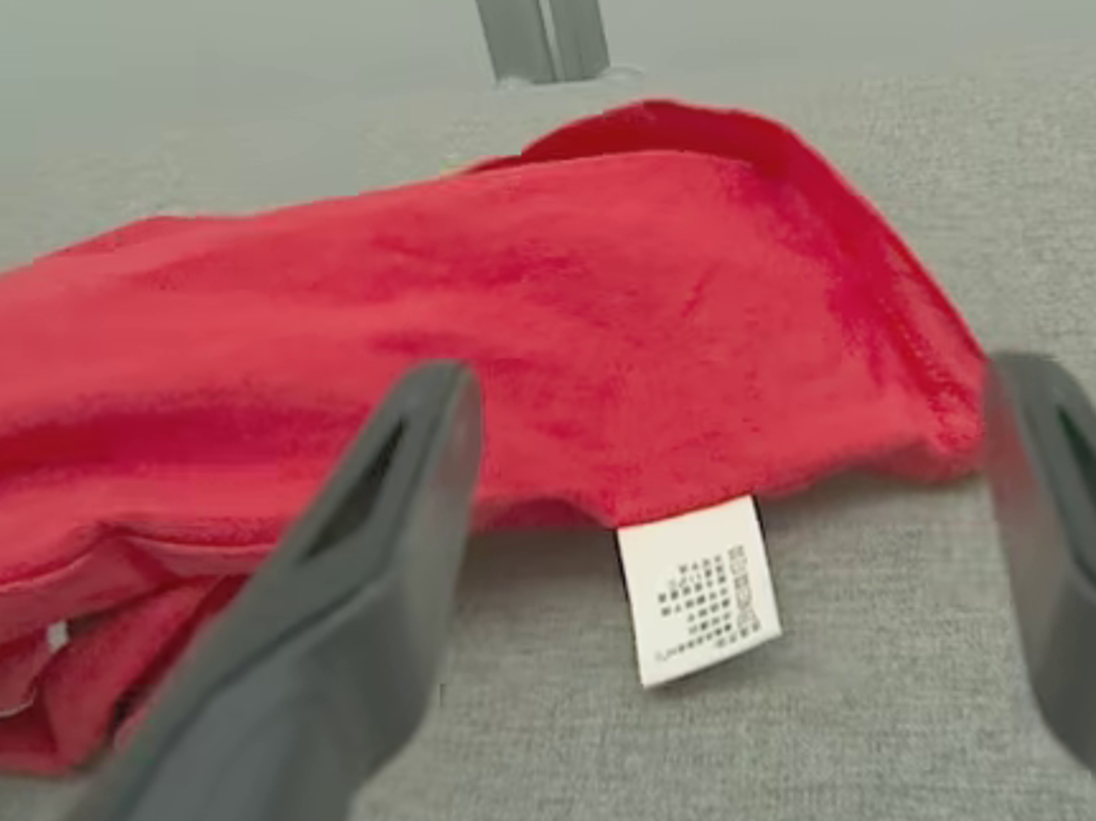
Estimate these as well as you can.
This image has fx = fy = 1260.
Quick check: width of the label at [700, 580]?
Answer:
Approximately 26mm.
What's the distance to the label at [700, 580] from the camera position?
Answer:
Approximately 227mm.
